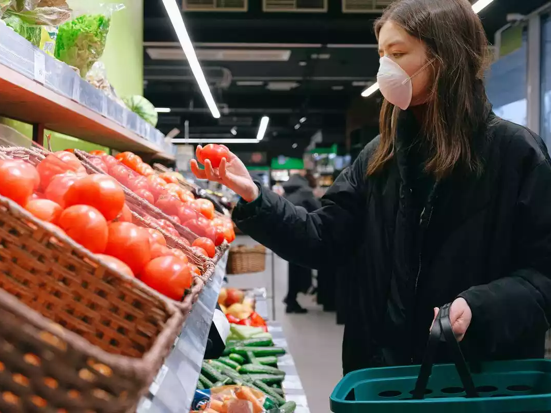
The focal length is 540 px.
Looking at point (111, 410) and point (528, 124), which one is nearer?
point (111, 410)

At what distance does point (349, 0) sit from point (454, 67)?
5956 millimetres

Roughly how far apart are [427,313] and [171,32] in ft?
22.8

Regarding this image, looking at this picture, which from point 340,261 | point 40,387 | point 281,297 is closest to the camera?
point 40,387

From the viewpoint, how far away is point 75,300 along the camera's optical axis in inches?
28.8

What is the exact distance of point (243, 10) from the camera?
23.3 ft

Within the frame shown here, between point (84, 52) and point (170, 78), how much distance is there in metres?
12.4

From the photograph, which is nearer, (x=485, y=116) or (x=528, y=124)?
(x=485, y=116)

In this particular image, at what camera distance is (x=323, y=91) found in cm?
1606

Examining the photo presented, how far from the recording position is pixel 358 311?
65.1 inches

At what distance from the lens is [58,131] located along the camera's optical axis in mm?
2526

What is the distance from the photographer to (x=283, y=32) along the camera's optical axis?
7.14 metres

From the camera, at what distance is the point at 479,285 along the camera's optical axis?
54.2 inches

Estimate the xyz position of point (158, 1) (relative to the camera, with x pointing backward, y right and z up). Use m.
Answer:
(-7.26, -1.56, 2.73)

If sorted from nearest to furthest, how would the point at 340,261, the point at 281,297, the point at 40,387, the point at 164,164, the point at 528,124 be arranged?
1. the point at 40,387
2. the point at 340,261
3. the point at 164,164
4. the point at 528,124
5. the point at 281,297

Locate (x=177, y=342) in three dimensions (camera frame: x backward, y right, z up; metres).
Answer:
(-1.14, -0.21, -0.28)

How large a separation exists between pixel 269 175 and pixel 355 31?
760 inches

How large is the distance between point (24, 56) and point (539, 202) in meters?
1.30

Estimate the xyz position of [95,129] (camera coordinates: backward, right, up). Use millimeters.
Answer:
(-2386, -790, 336)

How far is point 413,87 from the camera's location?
156 centimetres

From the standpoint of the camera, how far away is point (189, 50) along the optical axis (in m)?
4.34

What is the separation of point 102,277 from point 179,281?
0.79 feet
